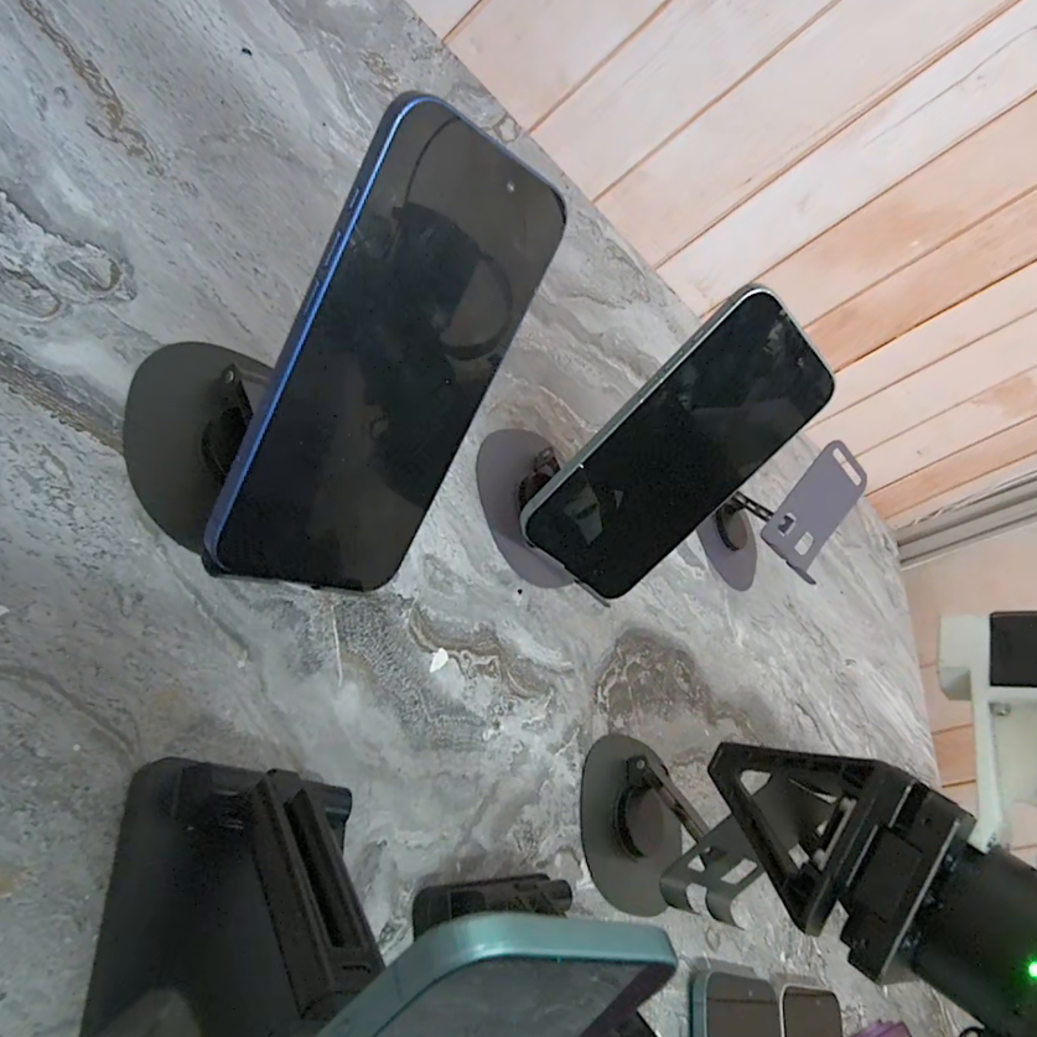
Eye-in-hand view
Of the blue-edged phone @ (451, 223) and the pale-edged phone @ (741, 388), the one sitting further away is the pale-edged phone.
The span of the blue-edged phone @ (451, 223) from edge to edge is 64 mm.
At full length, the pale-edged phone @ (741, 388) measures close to 139 mm.
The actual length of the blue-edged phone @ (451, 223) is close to 140 mm.
